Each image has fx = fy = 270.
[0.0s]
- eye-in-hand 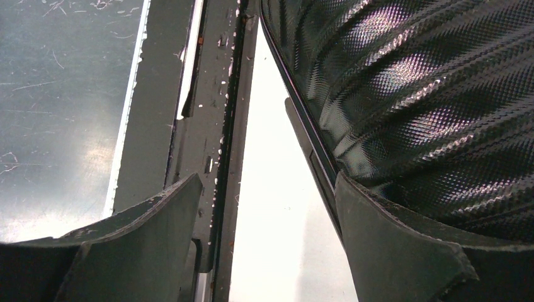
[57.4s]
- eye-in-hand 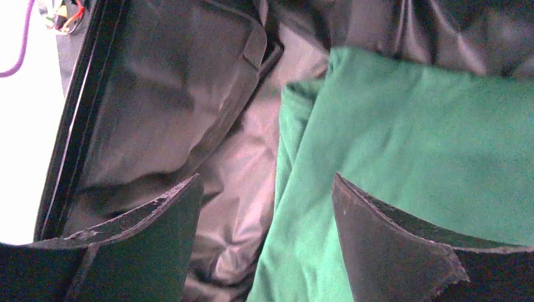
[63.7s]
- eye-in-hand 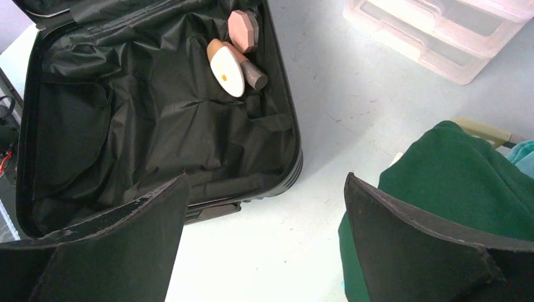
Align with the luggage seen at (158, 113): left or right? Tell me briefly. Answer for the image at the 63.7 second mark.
Confirmed: left.
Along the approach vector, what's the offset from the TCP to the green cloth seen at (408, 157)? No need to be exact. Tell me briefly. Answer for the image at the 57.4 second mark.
0.03 m.
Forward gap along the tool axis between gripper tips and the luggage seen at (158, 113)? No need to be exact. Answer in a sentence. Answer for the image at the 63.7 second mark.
The luggage seen at (158, 113) is 0.28 m ahead.
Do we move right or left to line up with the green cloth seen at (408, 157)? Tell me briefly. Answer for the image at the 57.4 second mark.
The green cloth seen at (408, 157)? right.
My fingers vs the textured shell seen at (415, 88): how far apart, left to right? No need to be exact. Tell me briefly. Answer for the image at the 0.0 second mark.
Looks like 0.05 m to the right.
